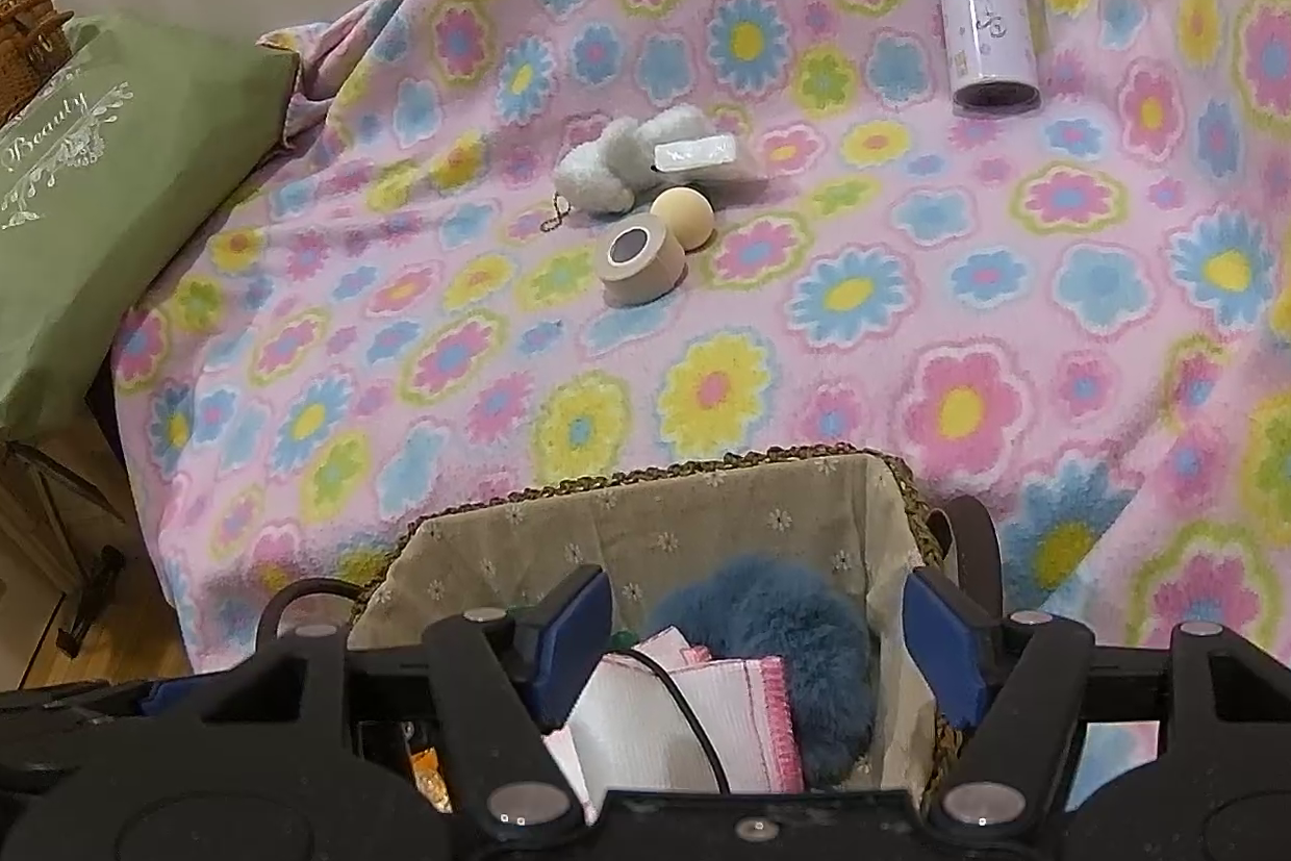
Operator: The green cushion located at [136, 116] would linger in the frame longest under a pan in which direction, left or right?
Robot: Left
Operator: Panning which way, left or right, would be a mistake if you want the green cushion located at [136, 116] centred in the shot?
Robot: Right
